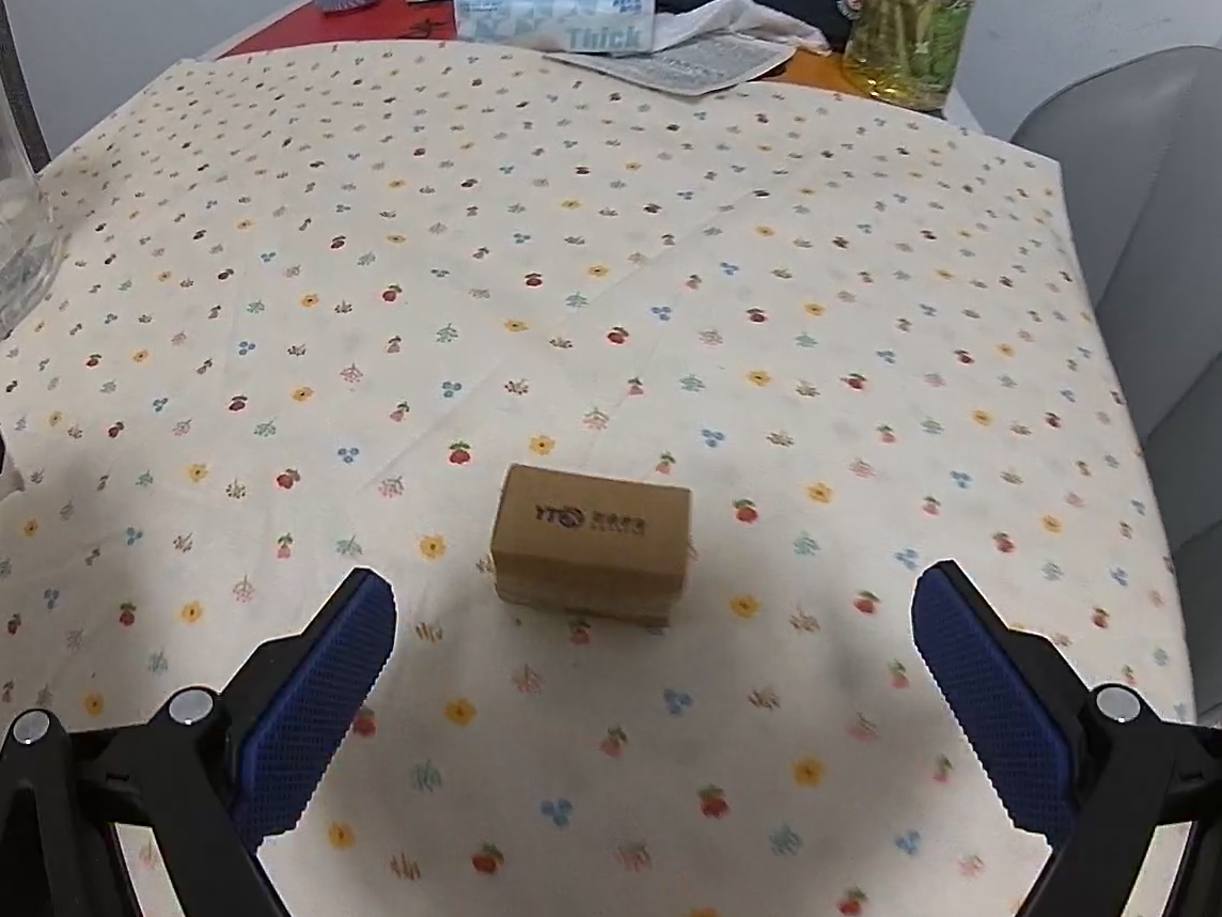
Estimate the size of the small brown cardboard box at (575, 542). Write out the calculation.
Actual size ≈ 4.5 cm
Endpoints: (493, 531), (686, 559)
Size in pixels = √((686 − 493)² + (559 − 531)²) = 195 px
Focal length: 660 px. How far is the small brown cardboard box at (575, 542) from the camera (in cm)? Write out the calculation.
Distance = focal length × actual size / size in pixels = 660 × 4.5 / 195 = 15.2 cm
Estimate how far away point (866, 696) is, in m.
0.16
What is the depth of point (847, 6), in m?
0.45
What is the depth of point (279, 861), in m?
0.11
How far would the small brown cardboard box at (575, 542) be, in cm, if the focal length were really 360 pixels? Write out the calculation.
Distance = focal length × actual size / size in pixels = 360 × 4.5 / 195 = 8.3 cm
